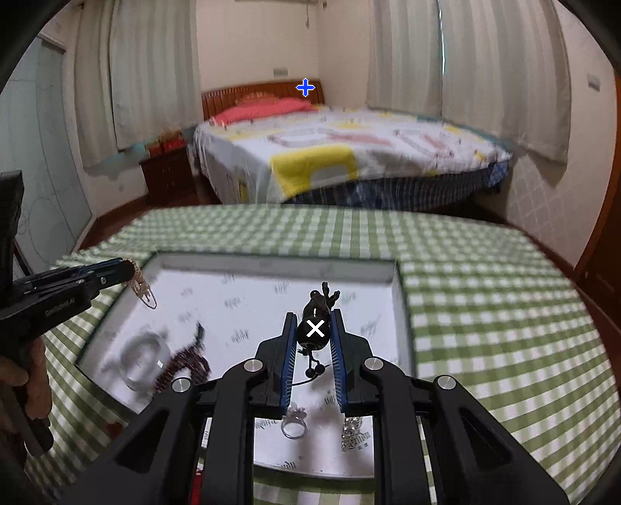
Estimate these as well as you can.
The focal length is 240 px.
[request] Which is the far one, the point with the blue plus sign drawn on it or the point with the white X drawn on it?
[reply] the point with the blue plus sign drawn on it
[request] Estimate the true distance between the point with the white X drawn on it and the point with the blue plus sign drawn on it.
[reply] 113.6 inches
